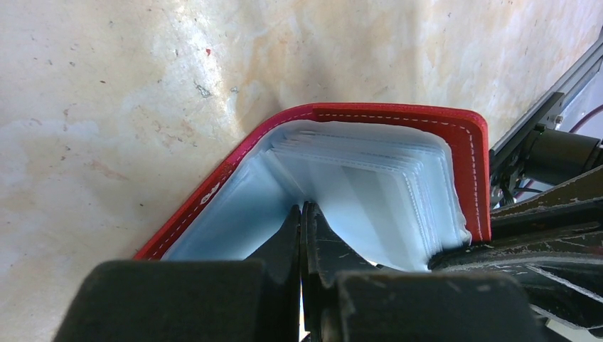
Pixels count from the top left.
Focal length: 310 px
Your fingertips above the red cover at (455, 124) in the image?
No.
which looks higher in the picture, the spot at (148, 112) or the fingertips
The spot at (148, 112).
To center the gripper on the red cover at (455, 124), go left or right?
Right.
